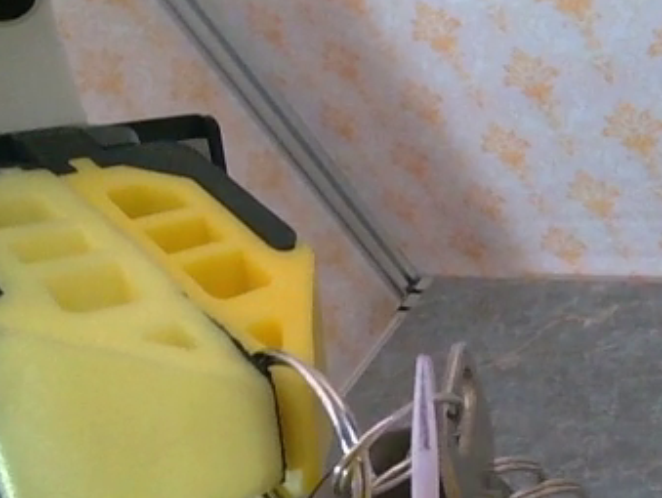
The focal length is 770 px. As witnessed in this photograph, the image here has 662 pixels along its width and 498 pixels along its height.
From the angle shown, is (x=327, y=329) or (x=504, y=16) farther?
(x=327, y=329)

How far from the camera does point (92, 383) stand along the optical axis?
9.2cm

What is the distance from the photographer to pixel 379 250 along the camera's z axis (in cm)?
97.2

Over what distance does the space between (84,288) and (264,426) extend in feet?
0.106

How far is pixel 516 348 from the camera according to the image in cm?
73.0

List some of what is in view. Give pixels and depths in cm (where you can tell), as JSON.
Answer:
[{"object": "keyring", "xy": [321, 409]}, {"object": "lilac-headed key", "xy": [426, 477], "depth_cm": 7.4}]

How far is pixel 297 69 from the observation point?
83.6cm

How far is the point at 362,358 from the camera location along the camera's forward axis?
0.977m

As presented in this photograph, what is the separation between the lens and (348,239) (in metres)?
0.969

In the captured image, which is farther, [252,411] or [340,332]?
[340,332]

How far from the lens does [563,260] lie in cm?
76.5

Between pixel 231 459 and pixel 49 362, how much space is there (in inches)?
0.93

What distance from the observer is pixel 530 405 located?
25.86 inches

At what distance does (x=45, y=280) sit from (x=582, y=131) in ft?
1.916

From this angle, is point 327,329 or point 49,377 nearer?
point 49,377

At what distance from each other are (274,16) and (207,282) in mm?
721

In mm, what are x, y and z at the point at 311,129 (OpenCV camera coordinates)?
(-20, -136, 909)

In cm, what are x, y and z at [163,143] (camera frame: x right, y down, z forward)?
(-3.1, -1.9, 15.0)
